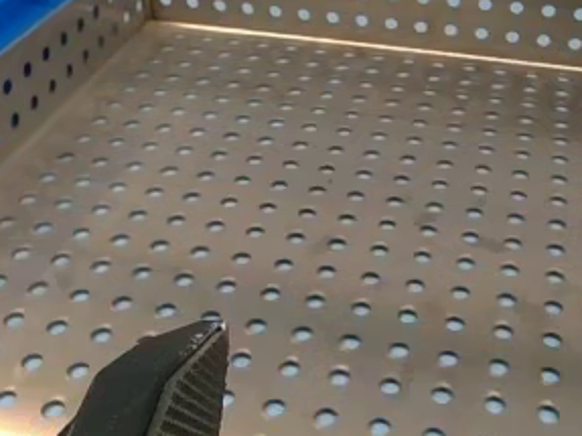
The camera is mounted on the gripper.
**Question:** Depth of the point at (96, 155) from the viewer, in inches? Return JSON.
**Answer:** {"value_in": 13.9}

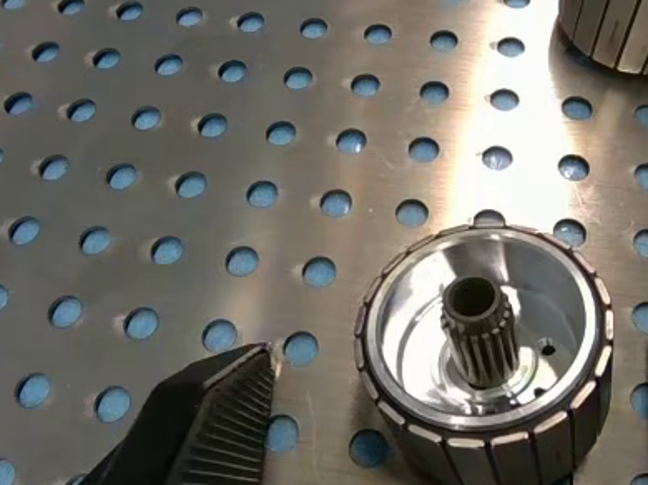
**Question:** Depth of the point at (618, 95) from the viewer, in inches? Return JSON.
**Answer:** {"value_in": 5.3}

